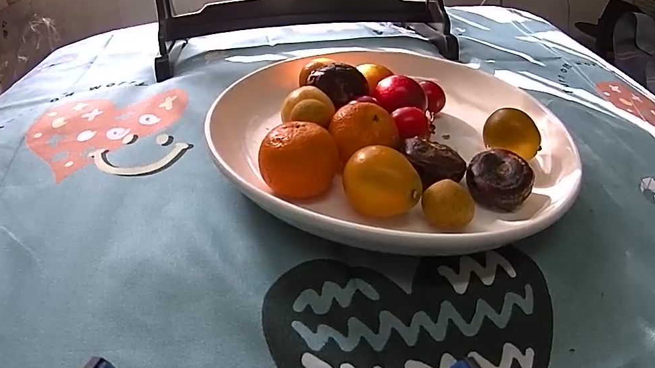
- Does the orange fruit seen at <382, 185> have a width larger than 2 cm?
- Yes.
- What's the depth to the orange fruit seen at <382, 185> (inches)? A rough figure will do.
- 8 in.
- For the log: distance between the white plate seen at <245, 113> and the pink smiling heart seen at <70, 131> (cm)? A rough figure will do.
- 16 cm.
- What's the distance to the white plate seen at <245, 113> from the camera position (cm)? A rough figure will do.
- 30 cm.
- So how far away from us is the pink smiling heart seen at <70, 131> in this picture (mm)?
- 324 mm.
